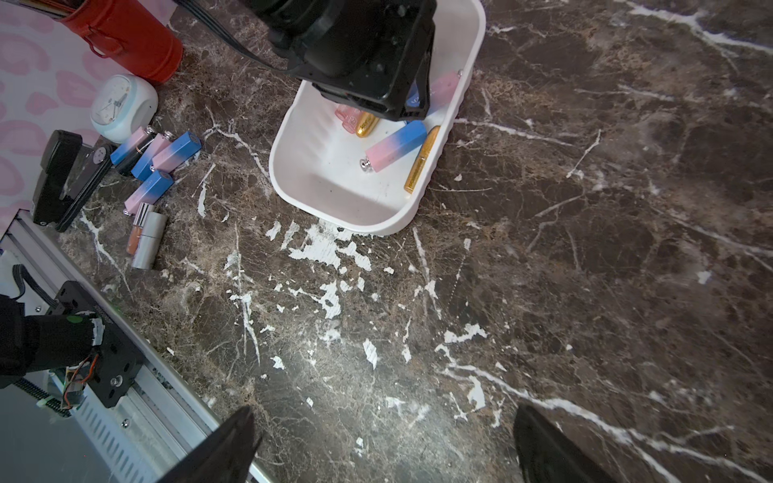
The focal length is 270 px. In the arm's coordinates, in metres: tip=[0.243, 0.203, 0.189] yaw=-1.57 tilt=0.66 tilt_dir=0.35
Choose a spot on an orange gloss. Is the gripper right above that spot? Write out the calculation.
Orange gloss: at (134, 240)
Where the gripper would land: (432, 324)
Gap right in the picture ≈ -0.403 m
Gap up in the picture ≈ 0.090 m
Picture right, in the arm's axes = (cos(yaw), sin(yaw)) = (cos(-1.57), sin(-1.57)) = (0.001, -1.000)
Picture up, in the arm's axes = (-sin(yaw), cos(yaw)) = (1.000, 0.001)
Move = gap right × picture right + gap up × picture up = -0.403 × (0.001, -1.000) + 0.090 × (1.000, 0.001) = (0.090, 0.403) m
New position = tip + move = (0.243, 0.203) + (0.090, 0.403) = (0.333, 0.606) m
Length of the move = √(0.090² + 0.403²) = 0.413 m
Lined up (within 0.02 m)? 0.413 ≥ 0.02, so no
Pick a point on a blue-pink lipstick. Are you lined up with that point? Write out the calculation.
Blue-pink lipstick: at (395, 146)
Where the gripper would land: (432, 324)
Gap right in the picture ≈ -0.035 m
Gap up in the picture ≈ 0.176 m
Picture right, in the arm's axes = (cos(yaw), sin(yaw)) = (cos(-1.57), sin(-1.57)) = (0.001, -1.000)
Picture up, in the arm's axes = (-sin(yaw), cos(yaw)) = (1.000, 0.001)
Move = gap right × picture right + gap up × picture up = -0.035 × (0.001, -1.000) + 0.176 × (1.000, 0.001) = (0.176, 0.035) m
New position = tip + move = (0.243, 0.203) + (0.176, 0.035) = (0.419, 0.238) m
Length of the move = √(0.176² + 0.035²) = 0.179 m
Lined up (within 0.02 m)? 0.179 ≥ 0.02, so no
